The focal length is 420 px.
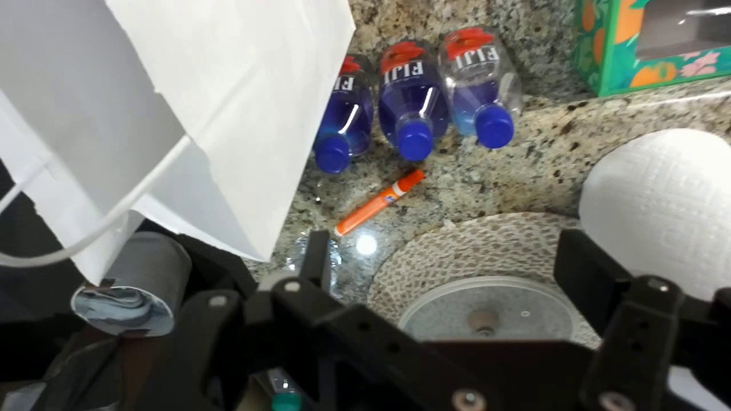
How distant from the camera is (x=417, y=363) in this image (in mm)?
79

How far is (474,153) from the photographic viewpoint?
435mm

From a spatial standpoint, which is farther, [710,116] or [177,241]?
[177,241]

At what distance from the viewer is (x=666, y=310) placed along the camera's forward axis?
0.338 feet

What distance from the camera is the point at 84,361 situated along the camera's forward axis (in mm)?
1878

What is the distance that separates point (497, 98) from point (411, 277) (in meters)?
0.278

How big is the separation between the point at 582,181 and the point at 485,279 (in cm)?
16.2

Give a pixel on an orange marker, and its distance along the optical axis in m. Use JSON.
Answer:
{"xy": [380, 202], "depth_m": 0.465}

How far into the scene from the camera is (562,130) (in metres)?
0.412

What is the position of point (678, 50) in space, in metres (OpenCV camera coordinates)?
(0.280, -0.141, 0.378)

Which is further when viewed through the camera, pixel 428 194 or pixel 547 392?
pixel 428 194

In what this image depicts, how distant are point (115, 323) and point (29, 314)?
2.953ft

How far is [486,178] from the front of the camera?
454mm

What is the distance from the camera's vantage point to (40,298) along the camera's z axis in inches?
87.55

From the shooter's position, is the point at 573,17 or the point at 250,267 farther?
the point at 250,267

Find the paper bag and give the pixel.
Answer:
(245, 85)

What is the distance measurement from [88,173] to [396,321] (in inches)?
19.17

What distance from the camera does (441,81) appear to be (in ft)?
1.310

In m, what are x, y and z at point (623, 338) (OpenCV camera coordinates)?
(0.053, 0.028, 0.088)
